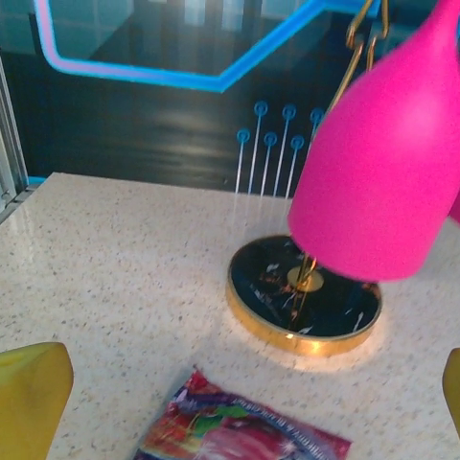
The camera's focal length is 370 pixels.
Rotate this image 180 degrees: would the snack packet at (241,440) then appear lower than the pink goblets at (381,162)?
=> no
Which edge of the photo, right or left, is the pink goblets at (381,162) farther from?
=> left
Camera's-eye view: which sideways move, left or right, would risk hitting the pink goblets at (381,162)?
=> right
